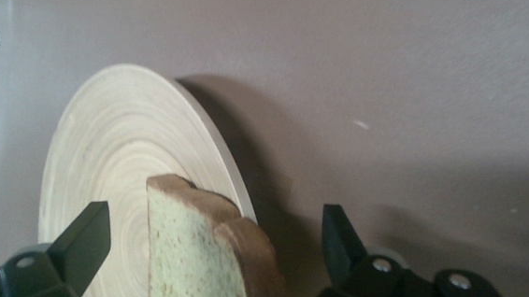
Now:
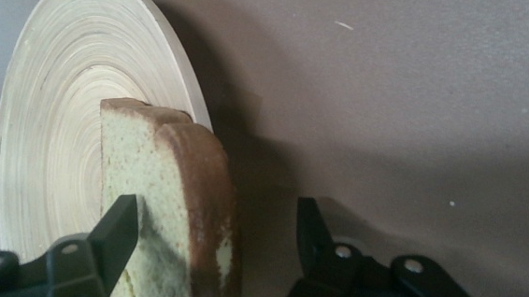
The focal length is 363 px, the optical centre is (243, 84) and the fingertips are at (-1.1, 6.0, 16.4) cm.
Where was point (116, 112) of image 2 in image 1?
[166, 195]
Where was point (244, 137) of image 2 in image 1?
[277, 212]
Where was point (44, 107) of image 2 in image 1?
[86, 174]
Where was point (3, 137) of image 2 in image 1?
[47, 201]
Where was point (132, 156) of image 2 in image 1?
[186, 239]
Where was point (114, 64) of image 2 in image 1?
[155, 142]
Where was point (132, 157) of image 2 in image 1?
[186, 240]
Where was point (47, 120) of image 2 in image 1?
[89, 185]
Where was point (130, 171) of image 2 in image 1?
[185, 252]
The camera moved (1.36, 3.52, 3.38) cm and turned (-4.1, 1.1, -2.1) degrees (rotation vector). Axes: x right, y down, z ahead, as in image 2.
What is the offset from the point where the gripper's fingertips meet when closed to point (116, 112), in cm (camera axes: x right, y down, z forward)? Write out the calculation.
Same point in image 1: (166, 195)
Lens distortion: small
Corrected for the turn = (166, 195) rotated by (4.1, -1.1, 2.1) degrees = (157, 165)
Parallax in y = 165 - 112 = 53 px
Pixels from centre = 165 - 84 = 81 px
Depth = (focal length · move down - pixels from centre · move ahead) / parallax = (363 · 3.52 - 81 · 3.38) / 53 = (1277.76 - 273.78) / 53 = 1003.98 / 53 = 18.9 cm
Right of the camera = (x - centre x) · depth / focal length = (116 - 243) · 18.9 / 363 = -6.6 cm
Down from the camera = (y - centre y) · depth / focal length = (112 - 84) · 18.9 / 363 = 1.5 cm
From the fingertips = (right, down, depth) - fingertips = (-6.6, 1.5, 18.9) - (-1.1, 6.0, 16.4) = (-5.5, -4.5, 2.5) cm
Between the fingers? no
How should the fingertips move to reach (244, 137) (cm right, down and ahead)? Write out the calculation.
Same point in image 1: (277, 212)
Lens distortion: small
Corrected for the turn = (277, 212) rotated by (4.1, -1.1, 2.1) degrees = (265, 184)
Parallax in y = 184 - 137 = 47 px
Pixels from centre = 184 - 84 = 100 px
Depth = (focal length · move down - pixels from centre · move ahead) / parallax = (363 · 3.52 - 100 · 3.38) / 47 = (1277.76 - 338) / 47 = 939.76 / 47 = 20.0 cm
Right of the camera = (x - centre x) · depth / focal length = (244 - 243) · 20.0 / 363 = 0.1 cm
Down from the camera = (y - centre y) · depth / focal length = (137 - 84) · 20.0 / 363 = 2.9 cm
From the fingertips = (right, down, depth) - fingertips = (0.1, 2.9, 20.0) - (-1.1, 6.0, 16.4) = (1.2, -3.1, 3.6) cm
Between the fingers? no
